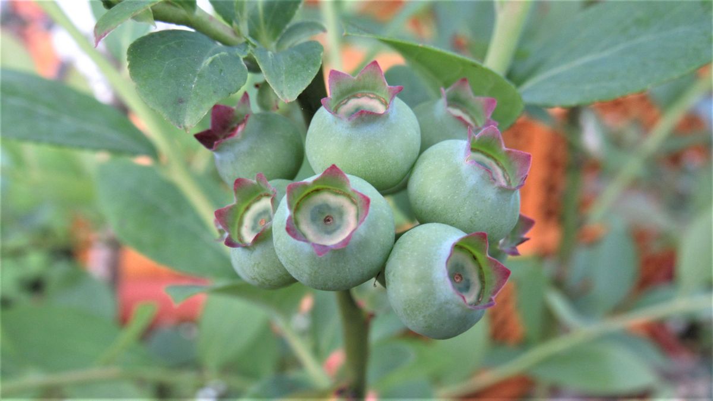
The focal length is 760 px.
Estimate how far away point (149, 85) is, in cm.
7.2
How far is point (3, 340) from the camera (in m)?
0.147
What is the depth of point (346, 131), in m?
0.077
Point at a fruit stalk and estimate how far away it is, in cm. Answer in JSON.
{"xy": [353, 344], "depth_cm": 10.0}
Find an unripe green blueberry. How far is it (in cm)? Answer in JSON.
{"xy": [363, 129], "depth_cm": 7.7}
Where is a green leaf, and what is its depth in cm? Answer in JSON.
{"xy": [455, 71], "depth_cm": 9.1}
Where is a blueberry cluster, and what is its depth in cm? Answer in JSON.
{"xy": [357, 207], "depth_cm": 7.2}
